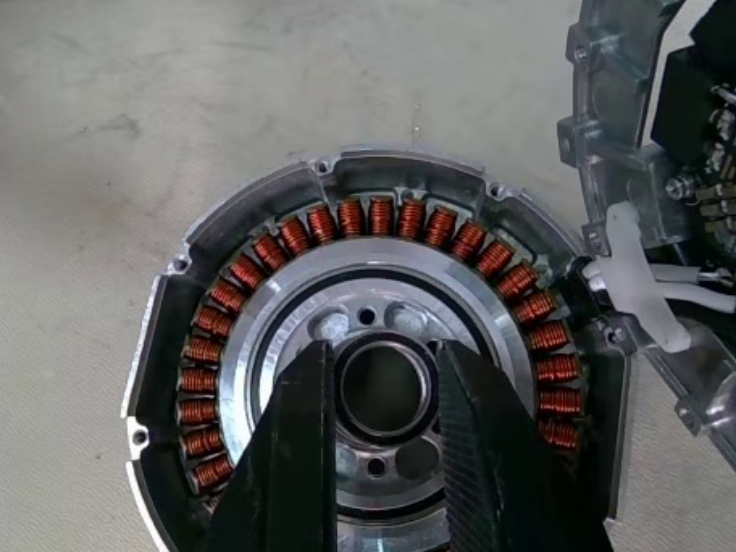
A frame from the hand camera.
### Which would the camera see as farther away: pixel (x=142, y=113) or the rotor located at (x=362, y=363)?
Pixel (x=142, y=113).

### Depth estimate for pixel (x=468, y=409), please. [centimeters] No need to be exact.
Roughly 8 centimeters.

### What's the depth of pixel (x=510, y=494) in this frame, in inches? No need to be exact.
Roughly 3 inches.

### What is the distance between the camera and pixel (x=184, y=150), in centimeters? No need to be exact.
Roughly 16 centimeters.

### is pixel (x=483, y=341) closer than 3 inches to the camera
No.

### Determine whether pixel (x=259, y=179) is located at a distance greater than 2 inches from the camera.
Yes.

